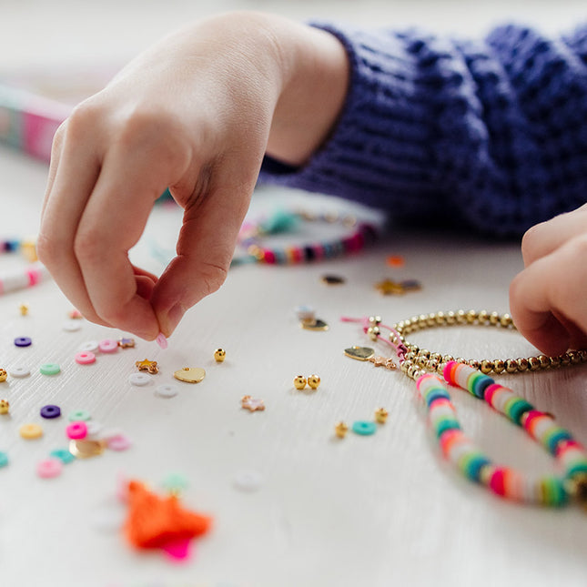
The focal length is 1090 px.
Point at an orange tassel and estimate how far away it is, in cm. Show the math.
Pixel: (159, 519)
Endpoints: (128, 511), (207, 531)
Size in pixels = √((207 - 128)² + (531 - 511)²) = 81 px
Physical size ≈ 2.0 cm
Distance = focal length × physical size / size in pixels = 1090 × 2.0 / 81 = 26.9 cm
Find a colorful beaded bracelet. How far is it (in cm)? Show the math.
Pixel: (307, 248)
Endpoints: (237, 243), (378, 232)
Size in pixels = √((378 - 237)² + (243 - 232)²) = 141 px
Physical size ≈ 6.2 cm
Distance = focal length × physical size / size in pixels = 1090 × 6.2 / 141 = 47.9 cm
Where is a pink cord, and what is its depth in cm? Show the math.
Pixel: (366, 326)
Endpoints: (342, 316), (407, 351)
Size in pixels = √((407 - 342)² + (351 - 316)²) = 74 px
Physical size ≈ 2.5 cm
Distance = focal length × physical size / size in pixels = 1090 × 2.5 / 74 = 36.8 cm
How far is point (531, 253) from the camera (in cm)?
33.9
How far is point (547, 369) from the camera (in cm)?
34.8
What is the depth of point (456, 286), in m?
0.427
